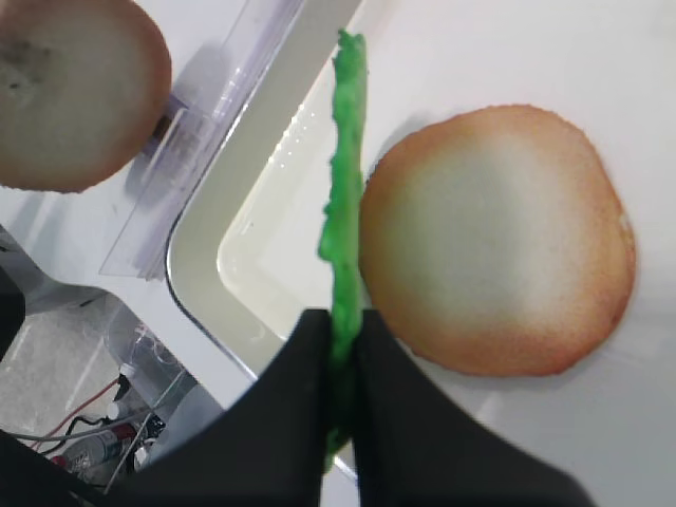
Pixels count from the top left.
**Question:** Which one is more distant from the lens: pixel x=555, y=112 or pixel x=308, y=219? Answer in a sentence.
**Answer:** I think pixel x=308, y=219.

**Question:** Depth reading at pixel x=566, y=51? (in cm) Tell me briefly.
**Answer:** About 19.3 centimetres.

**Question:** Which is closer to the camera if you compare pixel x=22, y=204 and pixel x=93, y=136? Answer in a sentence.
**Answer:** Pixel x=93, y=136 is the nearer one.

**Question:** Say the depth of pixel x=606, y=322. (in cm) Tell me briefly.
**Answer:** Maybe 16.6 centimetres.

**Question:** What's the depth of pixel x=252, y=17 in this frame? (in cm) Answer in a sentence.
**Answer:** It's roughly 25.0 centimetres from the lens.

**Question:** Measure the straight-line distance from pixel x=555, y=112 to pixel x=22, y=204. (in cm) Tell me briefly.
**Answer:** Estimated: 29.9 centimetres.

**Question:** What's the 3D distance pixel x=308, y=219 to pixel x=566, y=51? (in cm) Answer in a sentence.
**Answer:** I'd say 12.2 centimetres.

